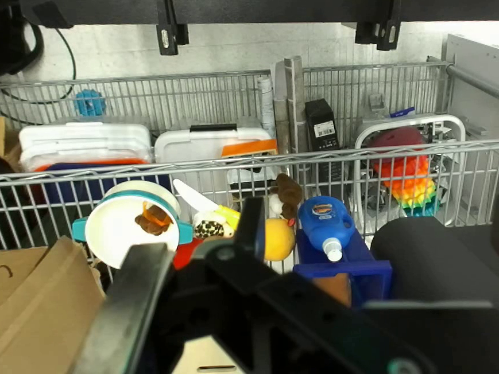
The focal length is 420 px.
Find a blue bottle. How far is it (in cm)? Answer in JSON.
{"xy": [327, 223], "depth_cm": 59.6}
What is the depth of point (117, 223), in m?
0.611
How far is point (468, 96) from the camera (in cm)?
114.9
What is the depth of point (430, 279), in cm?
53.3
